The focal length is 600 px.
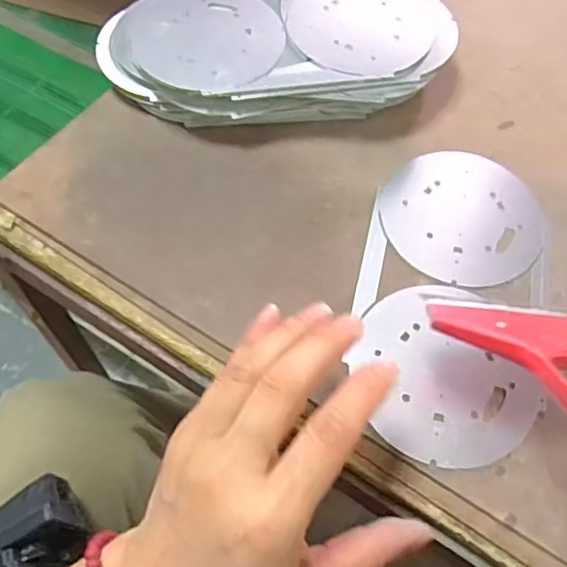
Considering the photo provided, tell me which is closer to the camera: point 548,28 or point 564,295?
point 564,295

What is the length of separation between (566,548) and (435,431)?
0.07 metres

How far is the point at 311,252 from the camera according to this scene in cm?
33.7

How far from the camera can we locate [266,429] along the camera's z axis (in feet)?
0.75

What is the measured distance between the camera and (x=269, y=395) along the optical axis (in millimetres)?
232

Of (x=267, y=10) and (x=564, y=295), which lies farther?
(x=267, y=10)

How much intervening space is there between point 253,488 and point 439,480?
0.333 ft

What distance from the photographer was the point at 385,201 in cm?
35.5

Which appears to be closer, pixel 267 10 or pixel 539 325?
pixel 539 325

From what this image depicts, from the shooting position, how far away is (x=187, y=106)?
36.6 cm

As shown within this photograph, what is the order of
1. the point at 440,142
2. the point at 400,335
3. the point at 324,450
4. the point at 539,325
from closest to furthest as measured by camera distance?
the point at 324,450 < the point at 539,325 < the point at 400,335 < the point at 440,142

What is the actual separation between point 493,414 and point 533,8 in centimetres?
33.5

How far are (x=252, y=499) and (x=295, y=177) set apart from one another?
20.2cm

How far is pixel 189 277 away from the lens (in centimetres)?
32.7

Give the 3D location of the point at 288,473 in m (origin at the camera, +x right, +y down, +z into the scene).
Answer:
(0.002, 0.071, 0.226)

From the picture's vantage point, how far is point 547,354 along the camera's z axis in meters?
0.25

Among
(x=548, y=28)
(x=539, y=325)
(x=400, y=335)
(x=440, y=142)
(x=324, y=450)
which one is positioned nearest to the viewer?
(x=324, y=450)

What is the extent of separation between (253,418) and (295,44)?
0.809 ft

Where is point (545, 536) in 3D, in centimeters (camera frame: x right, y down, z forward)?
(11.8, 11.4, 27.0)

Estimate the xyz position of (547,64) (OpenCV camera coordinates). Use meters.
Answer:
(0.192, -0.159, 0.423)

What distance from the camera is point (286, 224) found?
0.35 metres

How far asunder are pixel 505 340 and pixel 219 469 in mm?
131

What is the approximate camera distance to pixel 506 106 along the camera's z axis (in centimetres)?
39.7
